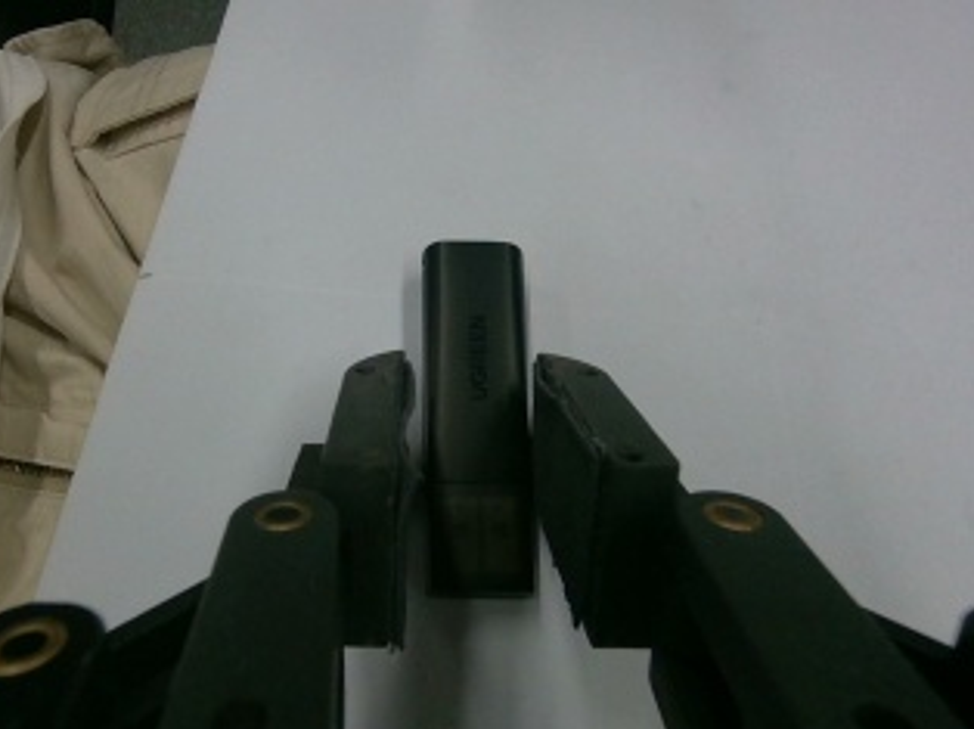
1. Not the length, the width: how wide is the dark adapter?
Around 1.4 cm, I'd say.
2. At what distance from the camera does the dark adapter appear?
9.4 cm or so.
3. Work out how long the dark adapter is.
5.4 cm, roughly.
